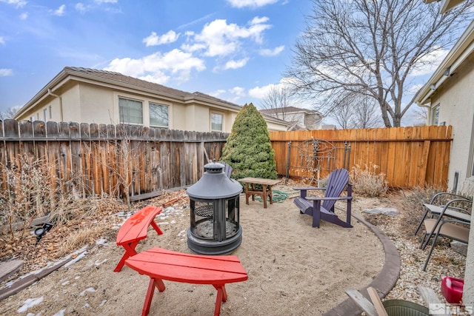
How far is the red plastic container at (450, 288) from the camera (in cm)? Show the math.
Opposite edges: (452, 277), (452, 303)
True span: about 22.9 cm
Span in the image = 303 - 277 = 26 px
Focal length: about 200 px
Depth = focal length * true span / span in the image = 200 * 22.9 / 26 = 176.2 cm
